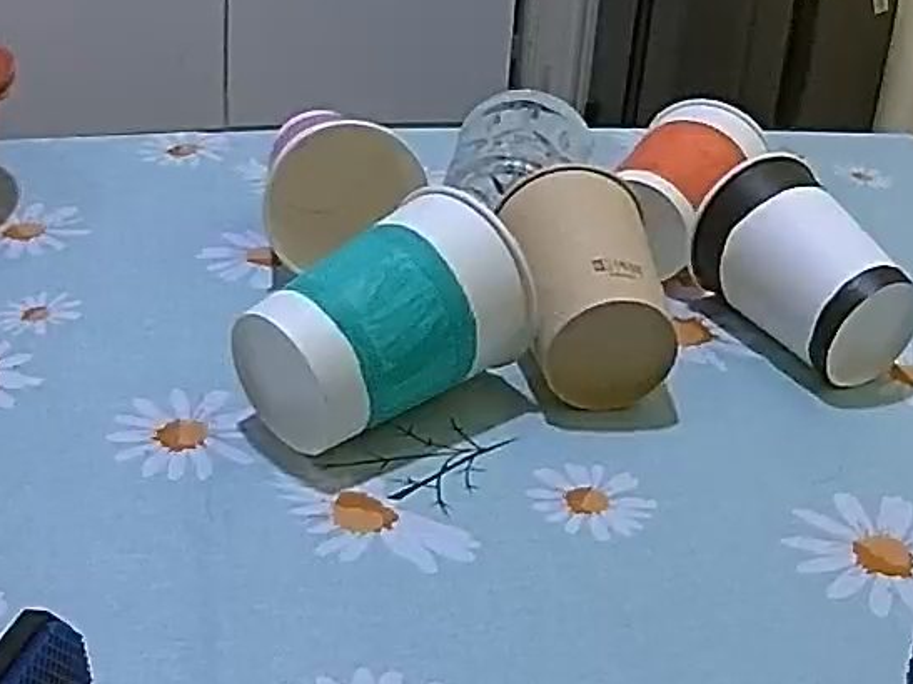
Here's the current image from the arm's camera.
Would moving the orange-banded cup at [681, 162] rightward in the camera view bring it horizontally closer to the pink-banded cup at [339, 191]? no
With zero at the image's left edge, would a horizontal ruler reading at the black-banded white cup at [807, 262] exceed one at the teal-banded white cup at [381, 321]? yes
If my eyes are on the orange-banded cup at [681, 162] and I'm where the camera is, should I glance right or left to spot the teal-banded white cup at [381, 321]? left
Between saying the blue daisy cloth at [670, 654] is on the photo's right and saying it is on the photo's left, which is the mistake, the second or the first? the second
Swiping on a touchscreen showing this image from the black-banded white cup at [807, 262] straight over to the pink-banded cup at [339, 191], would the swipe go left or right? left
